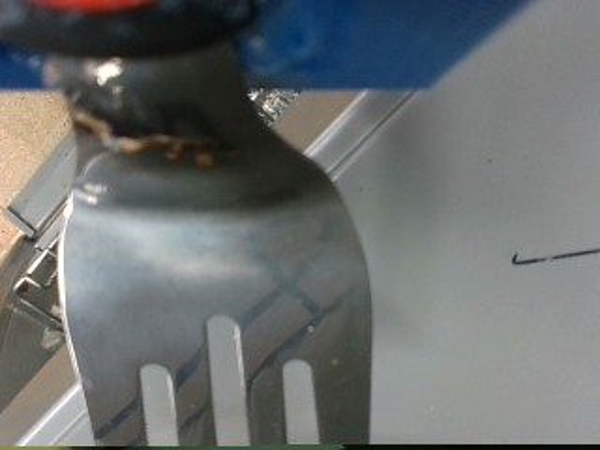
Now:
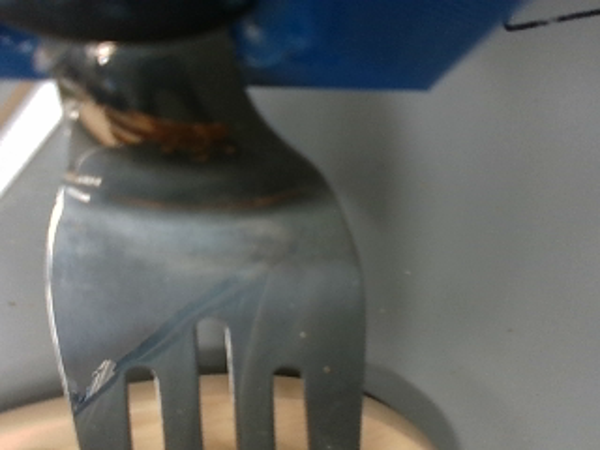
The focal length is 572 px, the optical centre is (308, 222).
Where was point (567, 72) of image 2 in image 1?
[558, 290]
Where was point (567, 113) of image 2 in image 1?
[556, 315]
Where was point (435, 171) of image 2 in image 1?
[456, 349]
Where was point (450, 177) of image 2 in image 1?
[467, 352]
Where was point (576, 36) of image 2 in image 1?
[568, 269]
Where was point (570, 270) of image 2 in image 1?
[550, 409]
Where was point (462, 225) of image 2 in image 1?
[473, 381]
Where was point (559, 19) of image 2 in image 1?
[556, 259]
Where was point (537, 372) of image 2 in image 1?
out of view
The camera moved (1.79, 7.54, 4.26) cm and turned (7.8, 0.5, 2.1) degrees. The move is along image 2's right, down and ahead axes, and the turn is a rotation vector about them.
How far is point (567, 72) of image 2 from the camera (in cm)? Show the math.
In image 1: (558, 290)
Lens distortion: small
With the camera's turn undone = (558, 290) rotated by (-7.8, -0.5, -2.1) degrees = (562, 361)
Parallax in y = 361 - 72 = 289 px
Pixels from centre = 361 - 222 = 139 px
Depth = (focal length * move down - pixels from centre * move ahead) / parallax = (572 * 7.54 - 139 * 4.26) / 289 = (4312.88 - 592.14) / 289 = 3720.74 / 289 = 12.9 cm
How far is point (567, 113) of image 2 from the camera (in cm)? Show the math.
In image 1: (556, 315)
Lens distortion: small
With the camera's turn undone = (556, 315) rotated by (-7.8, -0.5, -2.1) degrees = (562, 387)
Parallax in y = 387 - 113 = 274 px
Pixels from centre = 387 - 222 = 165 px
Depth = (focal length * move down - pixels from centre * move ahead) / parallax = (572 * 7.54 - 165 * 4.26) / 274 = (4312.88 - 702.9) / 274 = 3609.98 / 274 = 13.2 cm
